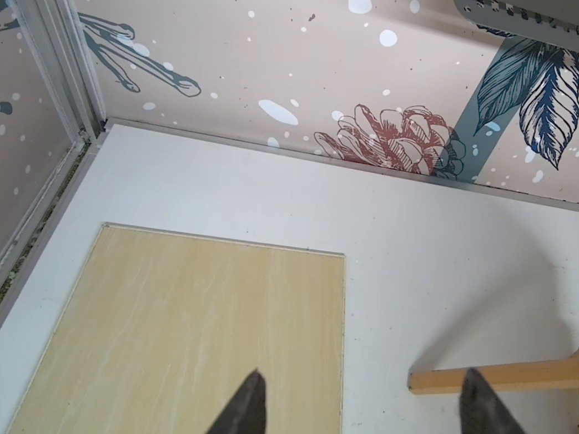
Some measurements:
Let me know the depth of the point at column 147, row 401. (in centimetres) roughly 41.6 centimetres
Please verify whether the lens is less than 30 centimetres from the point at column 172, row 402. no
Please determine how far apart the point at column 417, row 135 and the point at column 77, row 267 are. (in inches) roughly 19.0 inches
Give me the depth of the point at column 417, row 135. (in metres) roughly 0.577 metres
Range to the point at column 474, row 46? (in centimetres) roughly 44.7 centimetres
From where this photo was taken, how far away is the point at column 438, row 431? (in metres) roughly 0.420 metres
